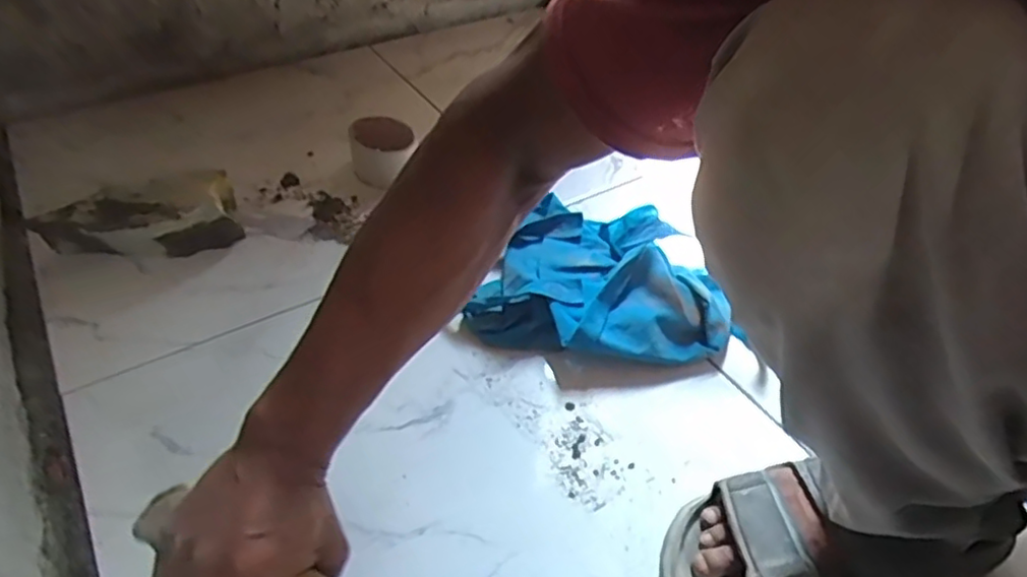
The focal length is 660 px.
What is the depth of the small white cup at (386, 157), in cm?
79.2
